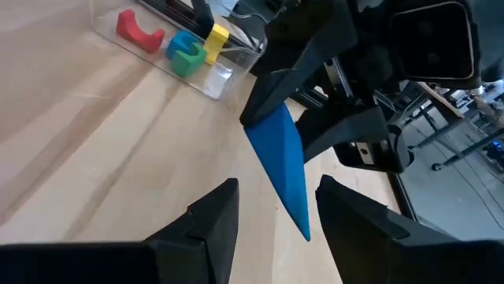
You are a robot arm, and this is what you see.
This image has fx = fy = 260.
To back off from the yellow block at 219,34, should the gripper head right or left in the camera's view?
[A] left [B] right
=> B
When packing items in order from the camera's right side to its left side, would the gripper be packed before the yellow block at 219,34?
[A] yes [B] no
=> A
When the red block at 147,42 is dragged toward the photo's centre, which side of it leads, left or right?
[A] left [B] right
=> B
